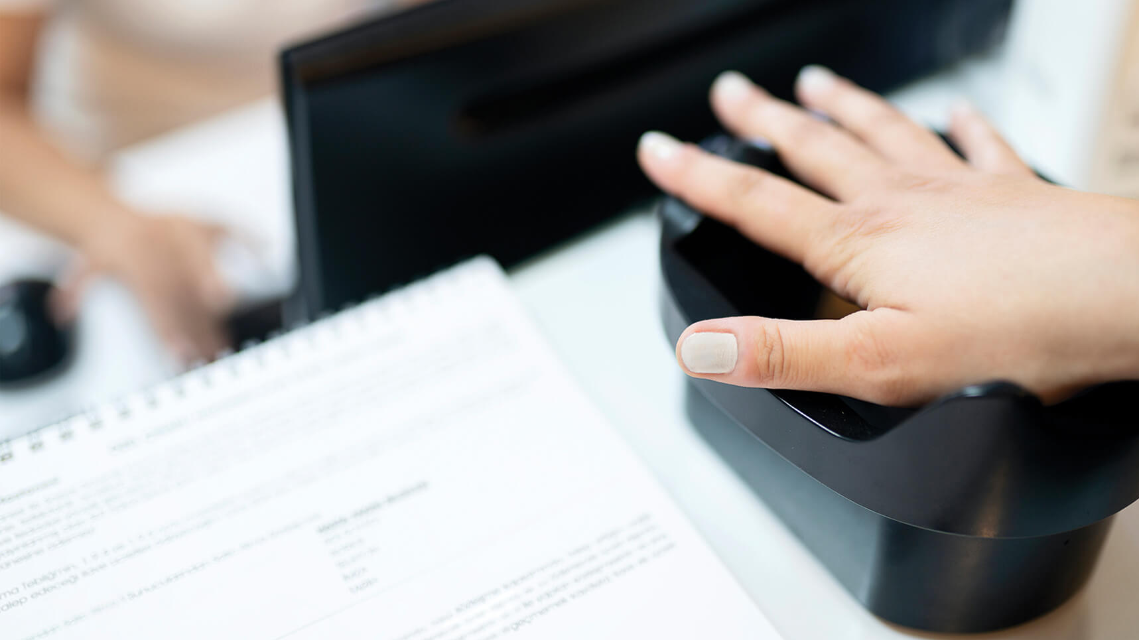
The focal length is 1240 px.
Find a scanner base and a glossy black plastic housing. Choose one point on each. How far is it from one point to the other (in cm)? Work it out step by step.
Scanner base: at (905, 550), depth ≈ 36.5 cm
Glossy black plastic housing: at (918, 469), depth ≈ 33.9 cm
Difference in the image plane ≈ 2.9 cm
Depth difference = 36.5 - 33.9 = 2.6 cm
Distance = √(difference in the image plane² + depth difference²) = √(2.9² + 2.6²) = 3.9 cm
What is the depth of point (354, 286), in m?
0.50
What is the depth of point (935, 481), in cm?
33.9
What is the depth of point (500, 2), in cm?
48.0
